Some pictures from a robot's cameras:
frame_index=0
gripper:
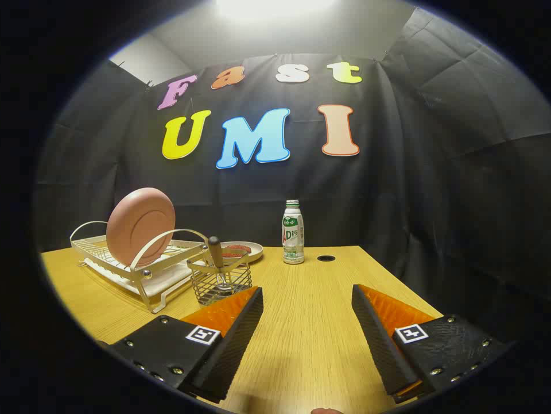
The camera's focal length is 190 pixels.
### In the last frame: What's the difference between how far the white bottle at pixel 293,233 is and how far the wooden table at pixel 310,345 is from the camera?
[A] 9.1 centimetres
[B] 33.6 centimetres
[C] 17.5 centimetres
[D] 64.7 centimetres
B

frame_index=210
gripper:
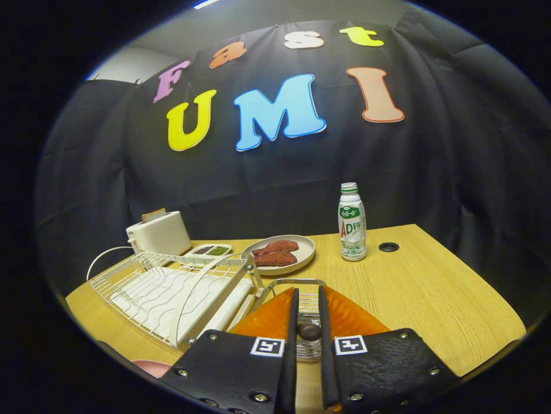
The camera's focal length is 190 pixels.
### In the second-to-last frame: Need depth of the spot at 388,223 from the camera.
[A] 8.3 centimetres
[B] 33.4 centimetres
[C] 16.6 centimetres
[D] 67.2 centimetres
D

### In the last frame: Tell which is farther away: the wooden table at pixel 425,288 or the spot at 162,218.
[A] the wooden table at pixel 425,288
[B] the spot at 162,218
B

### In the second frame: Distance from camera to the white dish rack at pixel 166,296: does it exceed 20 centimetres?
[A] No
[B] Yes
B

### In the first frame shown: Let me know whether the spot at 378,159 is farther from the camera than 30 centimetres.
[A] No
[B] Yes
B

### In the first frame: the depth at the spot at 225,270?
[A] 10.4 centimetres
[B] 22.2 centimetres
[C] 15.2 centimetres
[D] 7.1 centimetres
B

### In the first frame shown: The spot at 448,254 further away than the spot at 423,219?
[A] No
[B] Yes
A

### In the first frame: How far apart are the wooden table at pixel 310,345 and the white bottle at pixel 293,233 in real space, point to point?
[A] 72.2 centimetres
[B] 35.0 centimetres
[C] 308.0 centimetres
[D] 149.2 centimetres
B

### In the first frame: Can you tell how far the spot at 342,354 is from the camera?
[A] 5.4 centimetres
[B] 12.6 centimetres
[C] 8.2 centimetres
B

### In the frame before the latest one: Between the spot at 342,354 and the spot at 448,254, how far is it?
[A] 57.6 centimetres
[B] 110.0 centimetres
A

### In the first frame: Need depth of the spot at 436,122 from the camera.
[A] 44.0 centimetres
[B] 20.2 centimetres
A

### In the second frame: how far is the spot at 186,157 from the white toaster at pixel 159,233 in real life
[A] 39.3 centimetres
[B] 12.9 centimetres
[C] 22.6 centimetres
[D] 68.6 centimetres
A

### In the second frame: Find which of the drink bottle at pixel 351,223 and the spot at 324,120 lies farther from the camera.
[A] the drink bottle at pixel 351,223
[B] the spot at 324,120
B

